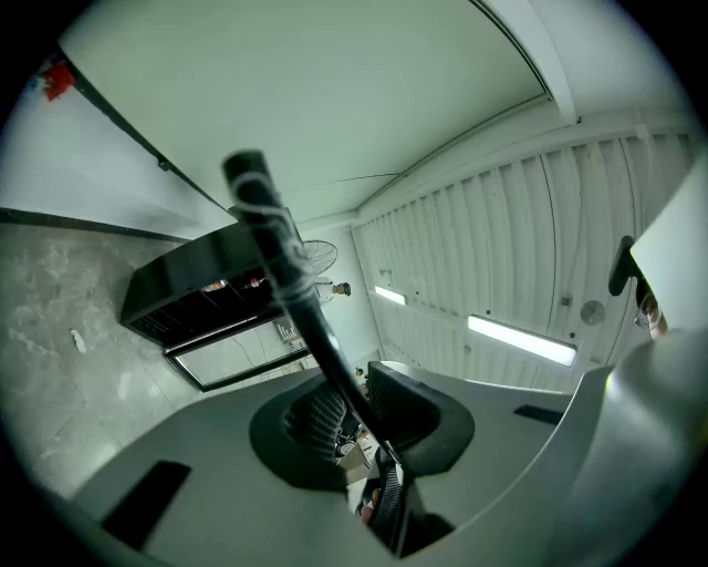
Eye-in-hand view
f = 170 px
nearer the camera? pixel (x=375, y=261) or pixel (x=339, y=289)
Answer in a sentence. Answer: Checking pixel (x=375, y=261) against pixel (x=339, y=289), the one with less depth is pixel (x=339, y=289).
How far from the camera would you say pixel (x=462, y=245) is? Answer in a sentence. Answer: Pixel (x=462, y=245) has a depth from the camera of 1.75 metres.
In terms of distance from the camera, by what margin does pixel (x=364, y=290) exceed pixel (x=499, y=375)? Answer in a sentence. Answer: How much farther pixel (x=364, y=290) is than pixel (x=499, y=375) from the camera: 2.99 metres.
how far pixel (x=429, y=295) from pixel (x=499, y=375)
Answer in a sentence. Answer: From pixel (x=429, y=295) to pixel (x=499, y=375) it is 1.60 metres.
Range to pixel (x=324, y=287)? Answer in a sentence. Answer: The depth of pixel (x=324, y=287) is 2.48 metres.
